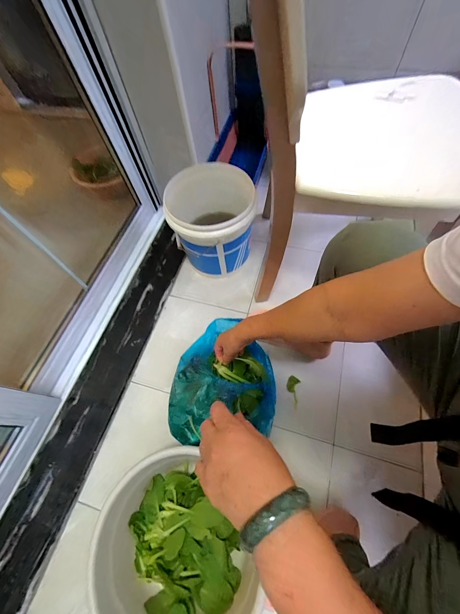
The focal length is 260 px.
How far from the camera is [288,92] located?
0.340 m

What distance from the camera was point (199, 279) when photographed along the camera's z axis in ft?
2.888

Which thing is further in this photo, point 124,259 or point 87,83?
point 124,259

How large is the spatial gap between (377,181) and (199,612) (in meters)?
1.232

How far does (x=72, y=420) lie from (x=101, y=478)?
0.168m

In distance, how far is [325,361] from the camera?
0.702m

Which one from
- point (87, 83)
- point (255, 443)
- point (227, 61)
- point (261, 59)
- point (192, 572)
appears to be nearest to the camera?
point (255, 443)

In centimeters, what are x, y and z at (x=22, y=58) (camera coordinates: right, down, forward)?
(-101.4, -121.1, 125.1)

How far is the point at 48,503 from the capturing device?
0.606m

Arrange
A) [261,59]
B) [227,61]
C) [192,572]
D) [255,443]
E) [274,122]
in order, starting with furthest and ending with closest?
[227,61]
[192,572]
[274,122]
[261,59]
[255,443]

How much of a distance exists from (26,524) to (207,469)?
0.664m

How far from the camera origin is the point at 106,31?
57.6cm

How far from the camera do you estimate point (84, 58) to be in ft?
1.914

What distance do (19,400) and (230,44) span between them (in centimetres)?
112.2

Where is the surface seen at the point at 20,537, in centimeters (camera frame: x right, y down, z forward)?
(-47.5, 52.2, 58.1)

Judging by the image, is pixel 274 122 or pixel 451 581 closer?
pixel 451 581

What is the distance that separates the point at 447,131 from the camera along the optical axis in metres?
0.718

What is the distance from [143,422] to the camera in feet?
2.281

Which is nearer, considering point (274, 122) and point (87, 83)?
point (274, 122)

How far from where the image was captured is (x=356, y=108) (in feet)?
2.133

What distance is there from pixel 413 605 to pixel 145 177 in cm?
104.8

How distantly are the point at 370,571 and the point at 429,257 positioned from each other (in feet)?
1.064

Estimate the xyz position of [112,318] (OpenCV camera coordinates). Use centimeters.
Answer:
(-36.5, 3.6, 80.0)
